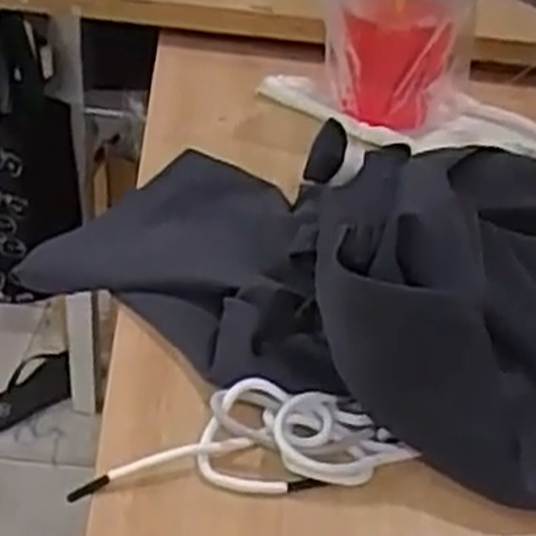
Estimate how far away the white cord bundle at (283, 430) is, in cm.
55.0
